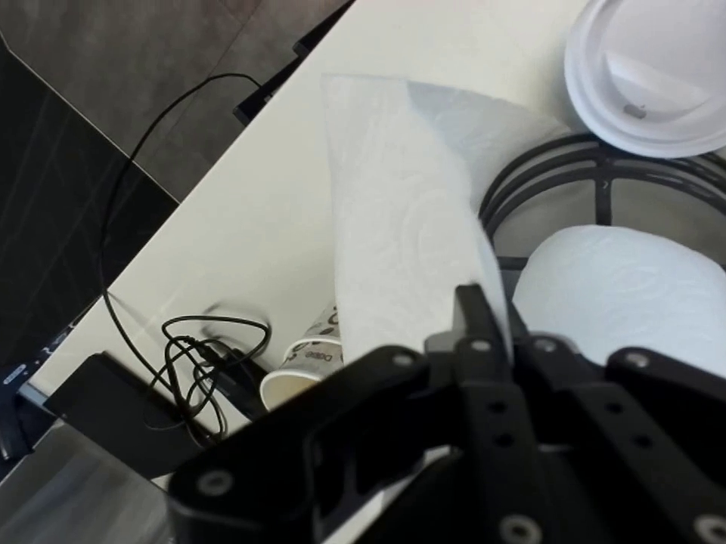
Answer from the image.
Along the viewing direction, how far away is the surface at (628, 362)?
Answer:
About 11.7 cm
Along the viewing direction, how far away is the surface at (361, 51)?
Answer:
About 31.7 cm
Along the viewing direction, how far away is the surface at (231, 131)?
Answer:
About 168.2 cm
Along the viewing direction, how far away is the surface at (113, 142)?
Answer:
About 194.8 cm
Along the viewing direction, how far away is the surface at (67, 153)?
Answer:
About 209.7 cm
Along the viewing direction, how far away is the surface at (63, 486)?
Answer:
About 105.7 cm
